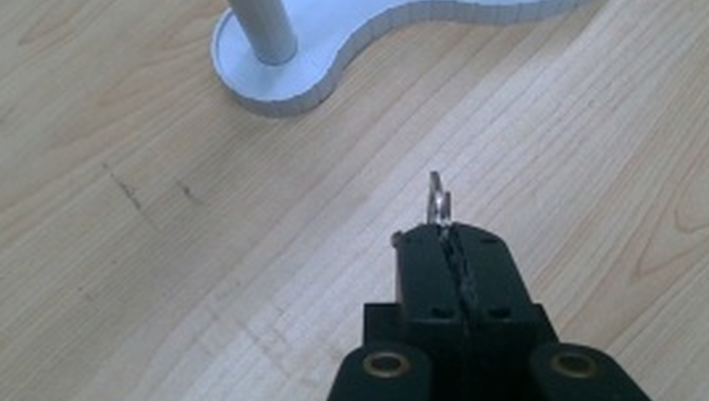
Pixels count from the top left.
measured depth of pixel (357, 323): 24.3 cm
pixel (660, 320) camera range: 23.0 cm
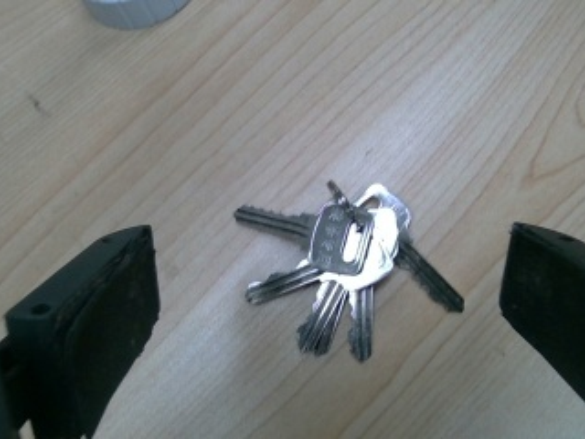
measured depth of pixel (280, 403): 13.1 cm
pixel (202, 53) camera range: 16.9 cm
